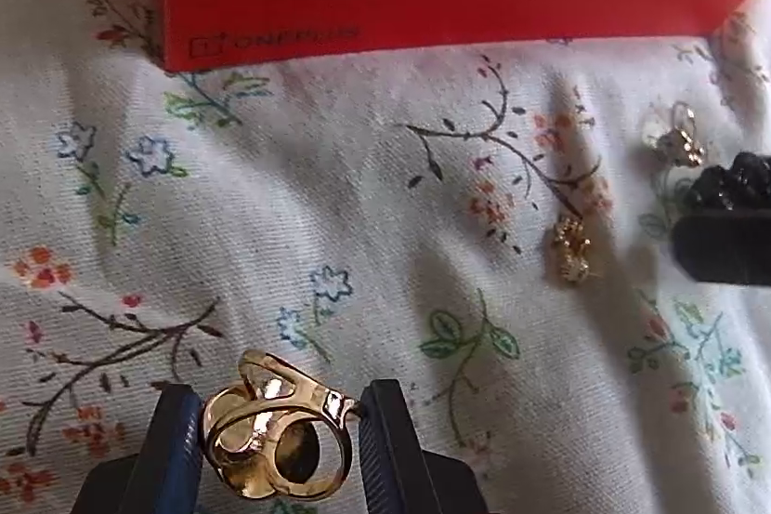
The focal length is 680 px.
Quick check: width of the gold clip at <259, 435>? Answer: 1.1 inches
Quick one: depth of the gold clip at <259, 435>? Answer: 4.4 inches
